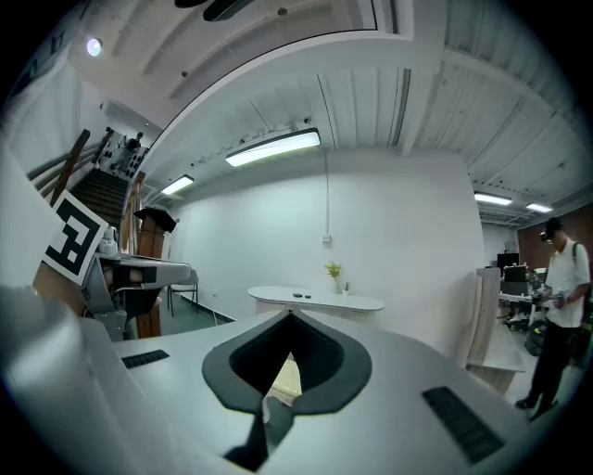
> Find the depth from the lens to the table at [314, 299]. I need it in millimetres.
Somewhere near 993 mm.
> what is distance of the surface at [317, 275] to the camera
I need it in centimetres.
Close to 134.6 cm.
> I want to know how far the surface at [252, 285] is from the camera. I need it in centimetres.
Its depth is about 159.8 cm.
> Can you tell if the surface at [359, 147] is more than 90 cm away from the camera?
Yes
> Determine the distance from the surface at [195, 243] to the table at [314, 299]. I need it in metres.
Approximately 2.271 m.
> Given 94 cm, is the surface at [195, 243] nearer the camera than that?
No
